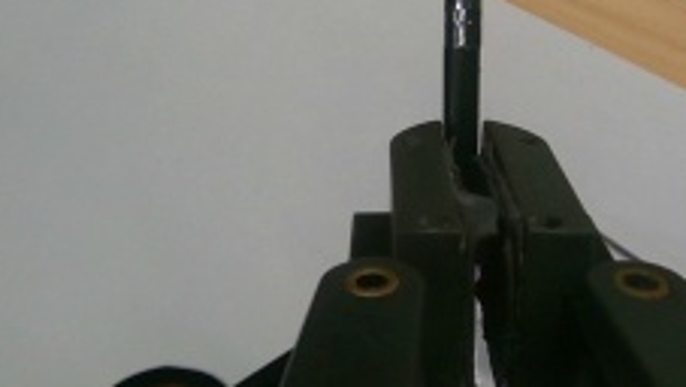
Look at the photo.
What distance is there between the surface at (x=182, y=243) and the surface at (x=104, y=191) (centimetres)? Tell me briefly.
Best guess: 5.1 cm.
What is the direct line distance between the surface at (x=388, y=71) and the surface at (x=194, y=249) (centimetres)? Tell me briefly.
It's about 12.9 cm.
I want to know how far the surface at (x=98, y=13) is from the camera. Use centimetres. Tell me briefly.
It's 38.5 cm away.
